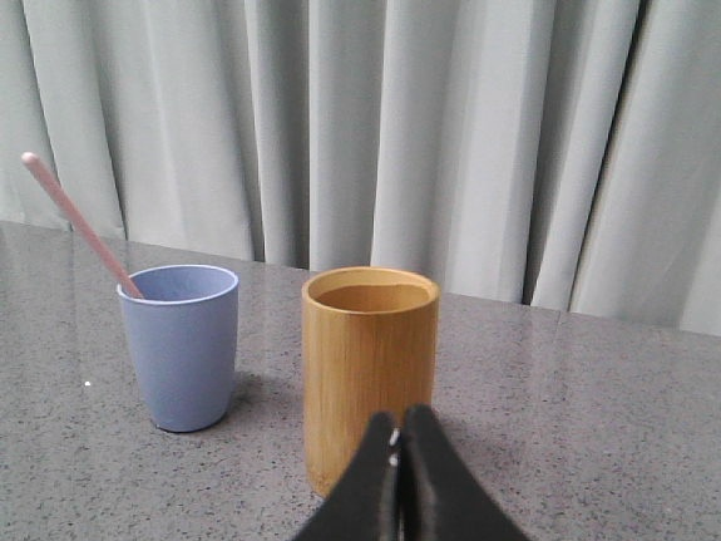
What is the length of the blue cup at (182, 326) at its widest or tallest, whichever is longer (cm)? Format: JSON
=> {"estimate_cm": 11.9}
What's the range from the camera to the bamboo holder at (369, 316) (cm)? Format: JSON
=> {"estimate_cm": 33.0}
